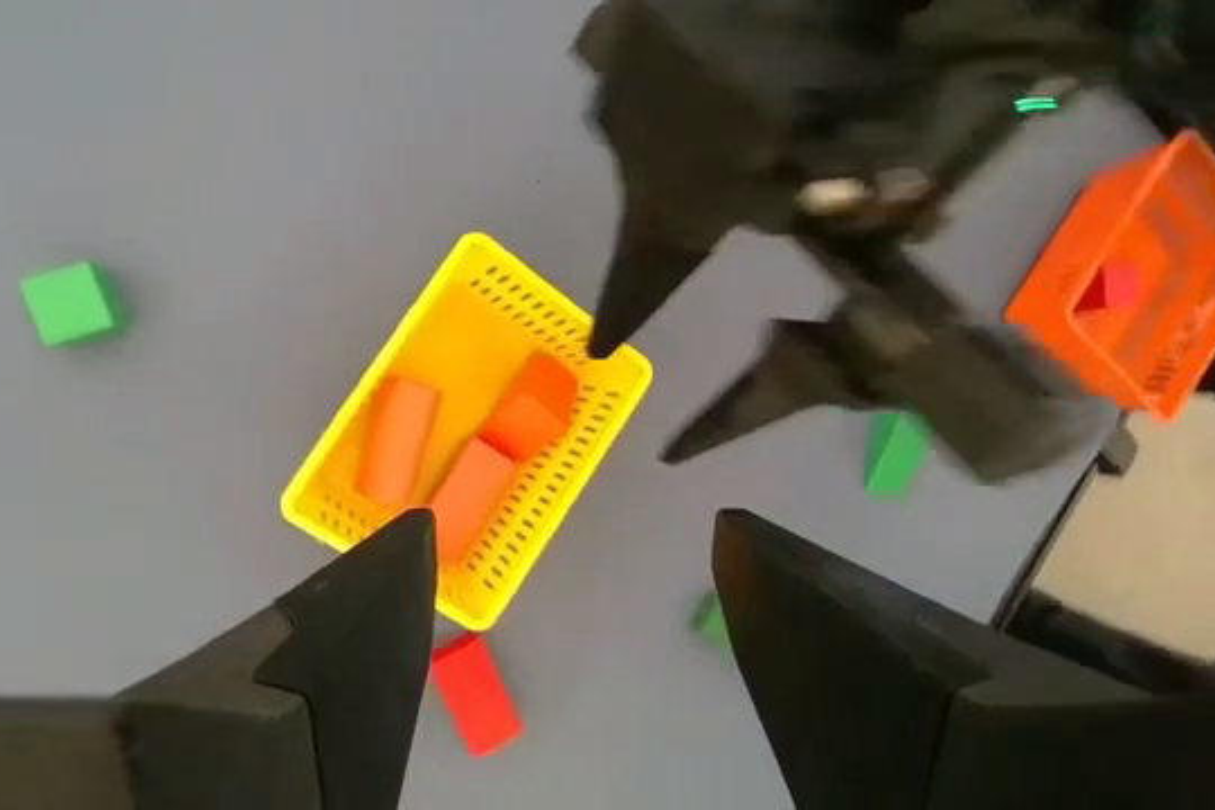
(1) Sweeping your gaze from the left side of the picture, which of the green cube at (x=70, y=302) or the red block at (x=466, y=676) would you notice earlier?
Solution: the green cube
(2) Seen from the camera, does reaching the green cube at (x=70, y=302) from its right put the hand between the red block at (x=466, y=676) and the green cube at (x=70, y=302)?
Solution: yes
